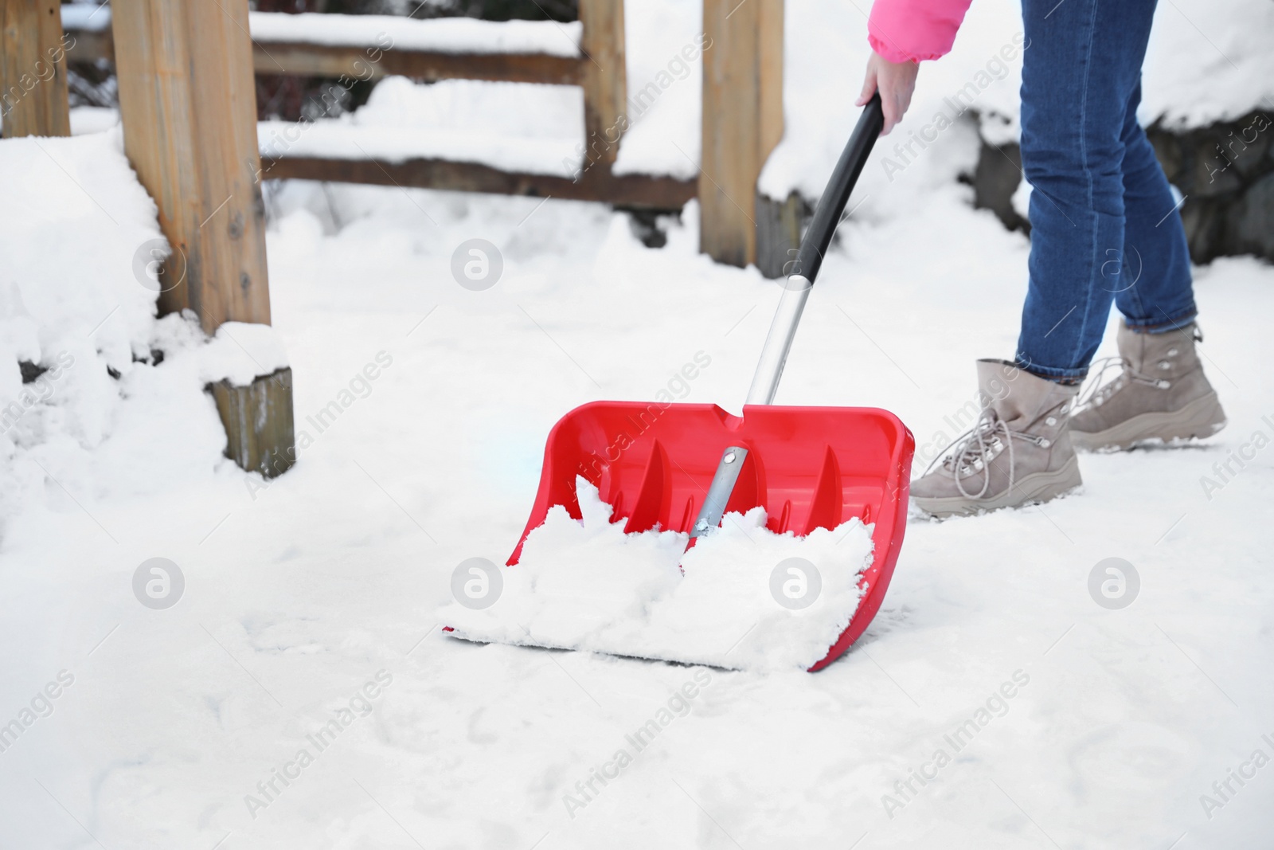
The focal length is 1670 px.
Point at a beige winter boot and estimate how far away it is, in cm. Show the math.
Pixel: (1006, 448)
Edges: (938, 515), (1067, 386)
Size in pixels = √((1067 − 938)² + (515 − 386)²) = 182 px
Real size ≈ 22.8 cm
Distance from the camera = focal length × real size / size in pixels = 1670 × 22.8 / 182 = 209.2 cm
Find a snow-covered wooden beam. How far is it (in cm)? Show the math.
Pixel: (392, 46)
Edges: (5, 0), (622, 56)
Size in pixels = √((622 − 5)² + (56 − 0)²) = 620 px
Real size ≈ 141.5 cm
Distance from the camera = focal length × real size / size in pixels = 1670 × 141.5 / 620 = 381.1 cm
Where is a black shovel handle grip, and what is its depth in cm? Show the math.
Pixel: (838, 191)
Edges: (803, 276), (879, 95)
Size in pixels = √((879 − 803)² + (276 − 95)²) = 196 px
Real size ≈ 23.3 cm
Distance from the camera = focal length × real size / size in pixels = 1670 × 23.3 / 196 = 198.5 cm
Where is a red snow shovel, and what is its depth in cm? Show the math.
Pixel: (753, 442)
Edges: (509, 560), (885, 412)
Size in pixels = √((885 − 509)² + (560 − 412)²) = 404 px
Real size ≈ 45.2 cm
Distance from the camera = focal length × real size / size in pixels = 1670 × 45.2 / 404 = 186.8 cm
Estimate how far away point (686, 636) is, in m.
1.699
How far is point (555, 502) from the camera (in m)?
1.858
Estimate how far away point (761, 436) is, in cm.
185.3
